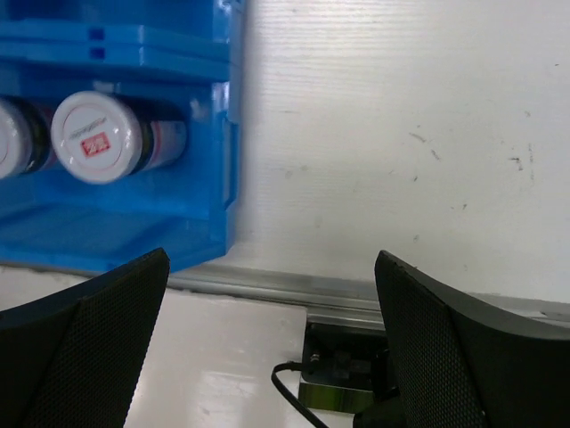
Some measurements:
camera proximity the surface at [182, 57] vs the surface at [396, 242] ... the surface at [182, 57]
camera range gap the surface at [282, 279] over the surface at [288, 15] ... 6.9 cm
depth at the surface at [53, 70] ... 31.0 cm
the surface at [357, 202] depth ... 32.3 cm
